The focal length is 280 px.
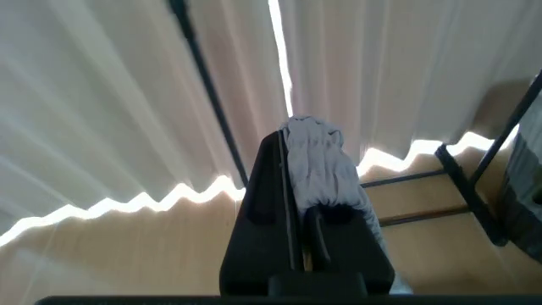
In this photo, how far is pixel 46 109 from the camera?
80.4 cm

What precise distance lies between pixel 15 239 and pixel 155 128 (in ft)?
3.187

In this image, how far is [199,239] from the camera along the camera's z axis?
106.0 centimetres

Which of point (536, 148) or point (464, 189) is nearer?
point (536, 148)

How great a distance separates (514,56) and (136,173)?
1290mm

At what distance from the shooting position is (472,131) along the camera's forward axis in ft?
3.391

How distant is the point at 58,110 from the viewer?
78.6 cm

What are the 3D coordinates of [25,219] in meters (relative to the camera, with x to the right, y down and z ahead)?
(-1.082, 0.312, 1.245)

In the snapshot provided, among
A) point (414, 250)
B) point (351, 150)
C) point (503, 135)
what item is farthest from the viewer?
point (351, 150)

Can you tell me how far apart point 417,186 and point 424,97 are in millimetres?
339

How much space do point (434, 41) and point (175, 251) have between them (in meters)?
1.078

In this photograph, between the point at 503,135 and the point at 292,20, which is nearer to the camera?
the point at 292,20

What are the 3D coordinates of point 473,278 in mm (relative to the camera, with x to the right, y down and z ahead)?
(611, 378, 804)

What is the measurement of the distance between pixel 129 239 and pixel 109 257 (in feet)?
0.305

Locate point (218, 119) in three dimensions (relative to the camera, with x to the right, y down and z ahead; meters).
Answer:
(-0.109, -0.071, 0.626)

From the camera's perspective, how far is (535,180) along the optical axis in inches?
25.87

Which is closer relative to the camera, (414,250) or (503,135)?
(503,135)

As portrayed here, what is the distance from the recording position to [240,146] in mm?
968

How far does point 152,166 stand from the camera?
3.467 feet

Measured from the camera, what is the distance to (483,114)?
3.192 ft

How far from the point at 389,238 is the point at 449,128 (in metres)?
0.464

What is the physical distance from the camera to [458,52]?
0.788 meters

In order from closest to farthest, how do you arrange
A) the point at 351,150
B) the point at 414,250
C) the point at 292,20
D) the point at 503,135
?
the point at 292,20
the point at 503,135
the point at 414,250
the point at 351,150
